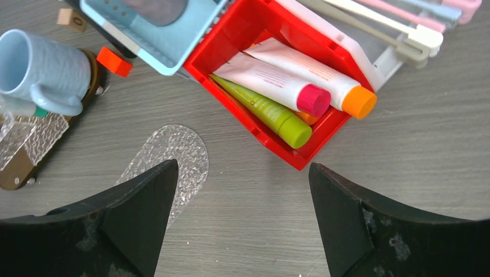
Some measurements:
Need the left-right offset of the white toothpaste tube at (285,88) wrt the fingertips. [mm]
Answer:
Right: 40 mm
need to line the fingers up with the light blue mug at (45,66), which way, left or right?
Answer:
Left
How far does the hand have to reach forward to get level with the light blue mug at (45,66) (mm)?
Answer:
Around 212 mm
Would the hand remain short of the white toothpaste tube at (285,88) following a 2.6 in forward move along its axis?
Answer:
Yes
